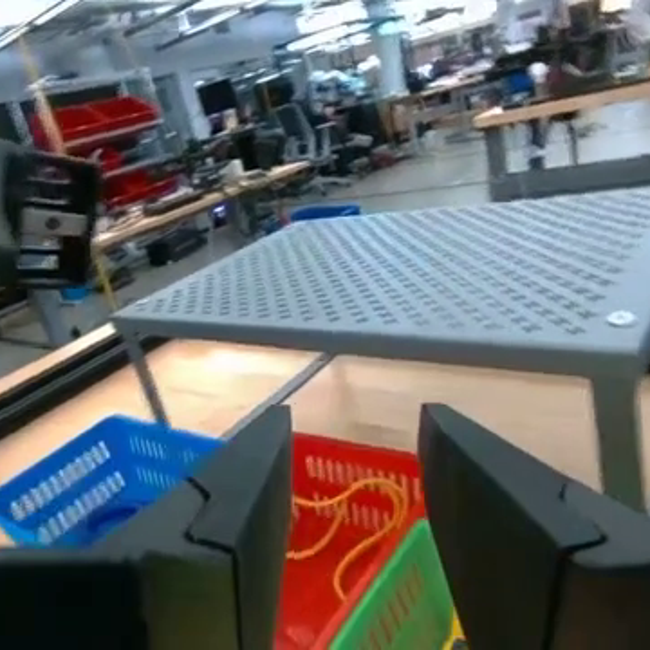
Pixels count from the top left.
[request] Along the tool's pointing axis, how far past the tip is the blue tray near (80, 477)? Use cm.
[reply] 25.8
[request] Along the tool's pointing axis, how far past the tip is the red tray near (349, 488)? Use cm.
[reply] 18.1
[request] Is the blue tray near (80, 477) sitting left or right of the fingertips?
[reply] left
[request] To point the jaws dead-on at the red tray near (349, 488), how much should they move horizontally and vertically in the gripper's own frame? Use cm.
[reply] right: 1.9, then down: 14.5
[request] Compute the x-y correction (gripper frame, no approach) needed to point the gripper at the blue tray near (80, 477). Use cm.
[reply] left: 16.7, then down: 19.2
